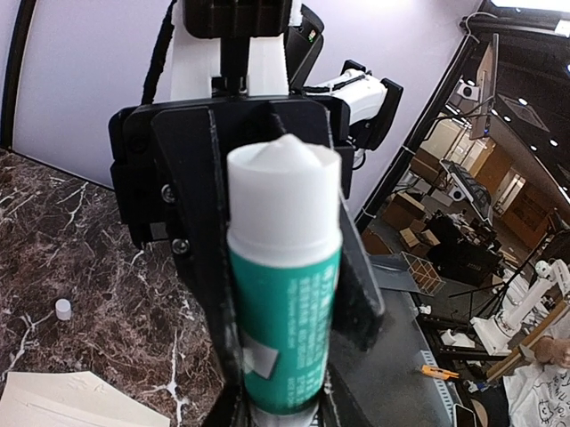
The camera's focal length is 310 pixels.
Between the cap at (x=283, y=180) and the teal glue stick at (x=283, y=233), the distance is 0.009 meters.
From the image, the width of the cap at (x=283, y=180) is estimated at 0.020 meters.
